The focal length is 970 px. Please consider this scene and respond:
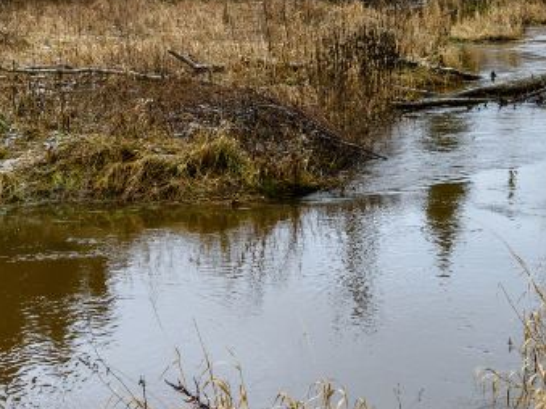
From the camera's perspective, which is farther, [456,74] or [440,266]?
[456,74]

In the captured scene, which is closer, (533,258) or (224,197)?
(533,258)

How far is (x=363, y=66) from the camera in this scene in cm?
1415

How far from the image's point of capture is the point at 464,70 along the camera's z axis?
17.7 m

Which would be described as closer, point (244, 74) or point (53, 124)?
point (53, 124)

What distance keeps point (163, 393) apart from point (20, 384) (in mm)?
939

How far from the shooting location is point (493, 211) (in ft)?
31.3

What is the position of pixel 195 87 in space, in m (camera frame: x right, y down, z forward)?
(-0.96, -1.46, 12.01)

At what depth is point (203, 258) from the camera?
28.1 ft

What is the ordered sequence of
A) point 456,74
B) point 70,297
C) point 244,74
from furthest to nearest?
point 456,74 > point 244,74 > point 70,297

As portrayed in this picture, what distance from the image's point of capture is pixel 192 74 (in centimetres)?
1334

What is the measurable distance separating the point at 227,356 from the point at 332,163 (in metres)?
5.19

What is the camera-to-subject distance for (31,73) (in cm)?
1262

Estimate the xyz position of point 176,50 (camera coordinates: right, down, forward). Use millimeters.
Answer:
(-1533, -2446, 15305)

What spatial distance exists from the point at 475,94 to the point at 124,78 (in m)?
5.52

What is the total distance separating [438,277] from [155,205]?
11.6 feet

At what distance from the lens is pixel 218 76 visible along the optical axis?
1429 cm

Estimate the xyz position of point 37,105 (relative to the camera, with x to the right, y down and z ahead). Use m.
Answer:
(-2.80, -1.19, 11.58)

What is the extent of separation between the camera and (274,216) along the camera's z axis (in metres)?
9.77

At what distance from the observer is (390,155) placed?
12.0 metres

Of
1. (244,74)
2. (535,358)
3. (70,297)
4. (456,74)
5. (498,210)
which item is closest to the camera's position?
(535,358)

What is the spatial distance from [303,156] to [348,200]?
834mm

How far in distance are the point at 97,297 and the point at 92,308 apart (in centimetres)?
26
